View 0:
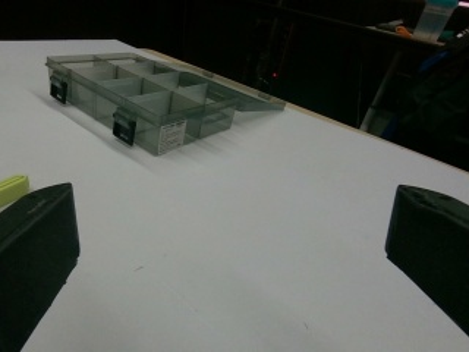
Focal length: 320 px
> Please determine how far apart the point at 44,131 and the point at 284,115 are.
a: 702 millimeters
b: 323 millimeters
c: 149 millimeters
b
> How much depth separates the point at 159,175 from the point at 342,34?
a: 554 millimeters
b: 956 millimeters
b
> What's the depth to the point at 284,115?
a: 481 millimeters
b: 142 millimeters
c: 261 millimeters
a
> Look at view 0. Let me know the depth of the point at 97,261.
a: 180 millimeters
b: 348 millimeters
a
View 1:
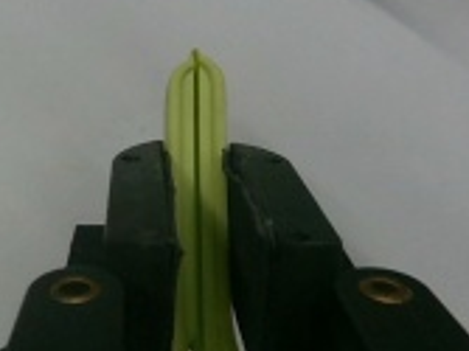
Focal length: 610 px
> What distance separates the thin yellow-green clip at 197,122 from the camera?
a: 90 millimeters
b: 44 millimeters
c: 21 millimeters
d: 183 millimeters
a
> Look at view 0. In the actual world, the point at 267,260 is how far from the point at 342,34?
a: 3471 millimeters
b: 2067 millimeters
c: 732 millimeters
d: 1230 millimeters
d
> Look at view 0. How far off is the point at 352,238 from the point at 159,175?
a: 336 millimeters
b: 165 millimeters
b
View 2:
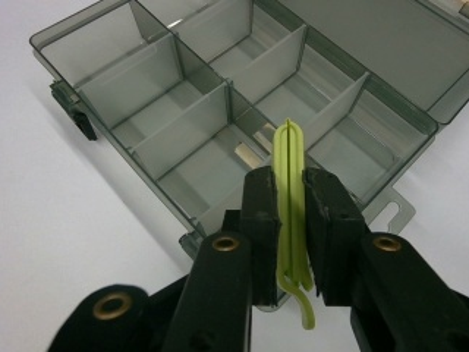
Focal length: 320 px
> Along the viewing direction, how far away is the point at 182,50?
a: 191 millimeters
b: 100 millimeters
a
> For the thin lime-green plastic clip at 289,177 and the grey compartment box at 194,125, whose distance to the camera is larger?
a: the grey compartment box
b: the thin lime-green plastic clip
a
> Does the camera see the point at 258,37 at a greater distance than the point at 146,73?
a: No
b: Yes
b
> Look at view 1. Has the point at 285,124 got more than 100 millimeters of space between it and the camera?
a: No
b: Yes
b
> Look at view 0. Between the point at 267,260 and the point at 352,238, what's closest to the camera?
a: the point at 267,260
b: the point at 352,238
a
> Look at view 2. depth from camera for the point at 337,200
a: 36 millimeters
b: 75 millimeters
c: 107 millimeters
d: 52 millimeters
b
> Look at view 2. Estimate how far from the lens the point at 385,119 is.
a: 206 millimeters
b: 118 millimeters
a
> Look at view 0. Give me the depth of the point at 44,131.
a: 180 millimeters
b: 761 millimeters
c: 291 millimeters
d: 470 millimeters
c
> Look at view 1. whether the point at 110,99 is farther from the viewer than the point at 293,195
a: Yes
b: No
a
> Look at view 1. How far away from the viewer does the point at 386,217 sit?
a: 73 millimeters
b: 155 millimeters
b
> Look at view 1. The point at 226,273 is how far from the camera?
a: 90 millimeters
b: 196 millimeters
a
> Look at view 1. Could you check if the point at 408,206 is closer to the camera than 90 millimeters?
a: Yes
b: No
b
